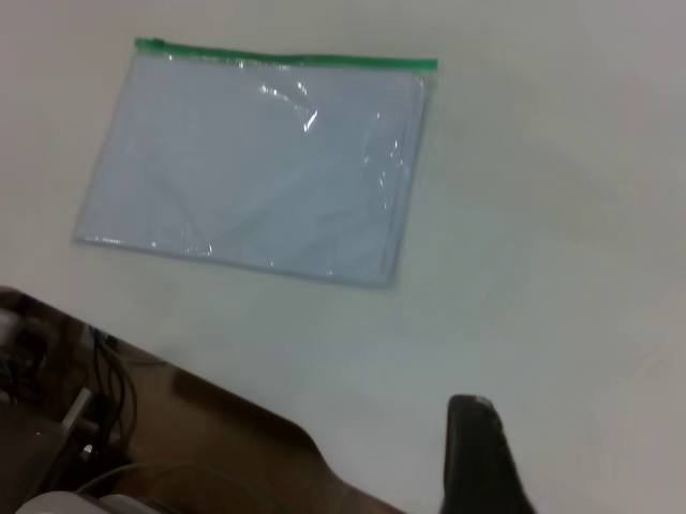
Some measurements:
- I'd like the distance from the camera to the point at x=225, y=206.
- 24.7 inches
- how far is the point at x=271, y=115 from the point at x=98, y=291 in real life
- 9.4 inches
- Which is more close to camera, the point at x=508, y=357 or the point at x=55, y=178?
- the point at x=508, y=357
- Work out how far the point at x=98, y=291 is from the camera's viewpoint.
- 24.2 inches
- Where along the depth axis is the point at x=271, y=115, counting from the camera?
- 25.6 inches
